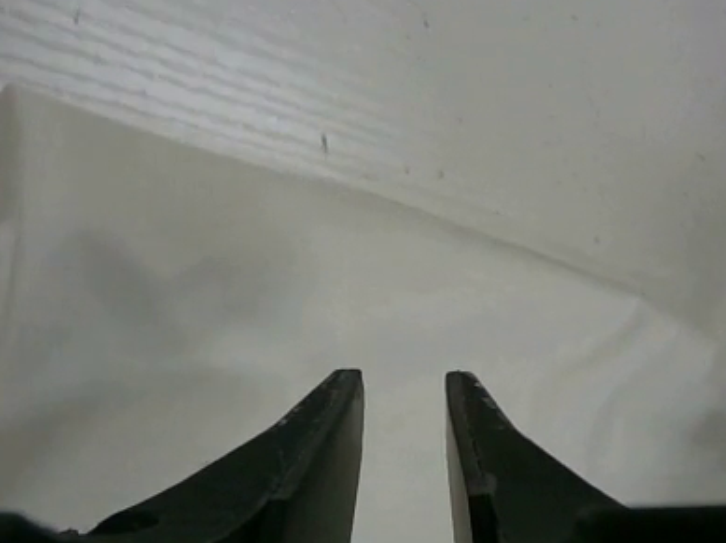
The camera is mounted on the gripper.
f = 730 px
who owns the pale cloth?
Can't tell who owns it from the photo.
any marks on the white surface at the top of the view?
Yes, it has a few small dark specks and some faint parallel lines at the upper left.
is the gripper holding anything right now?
No, nothing between the jaws.
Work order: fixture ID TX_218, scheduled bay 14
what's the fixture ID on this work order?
TX_218
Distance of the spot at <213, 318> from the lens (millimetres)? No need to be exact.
187 millimeters, roughly.
